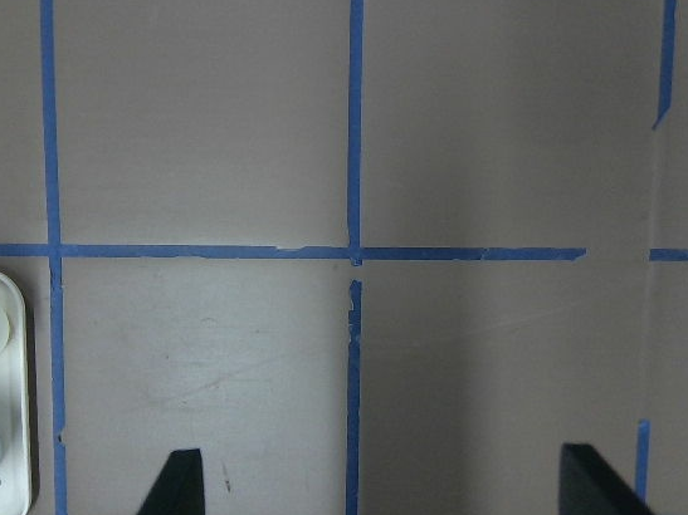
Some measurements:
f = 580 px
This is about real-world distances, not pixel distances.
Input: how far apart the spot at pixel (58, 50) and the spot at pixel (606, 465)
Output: 465mm
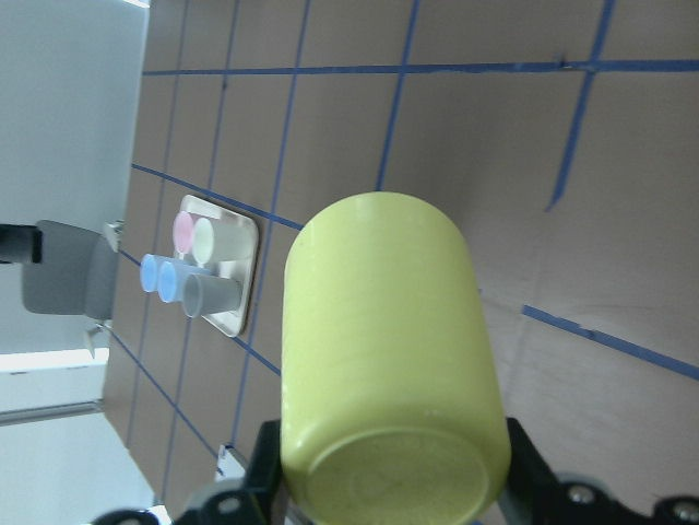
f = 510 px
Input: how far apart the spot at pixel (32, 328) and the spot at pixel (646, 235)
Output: 2287mm
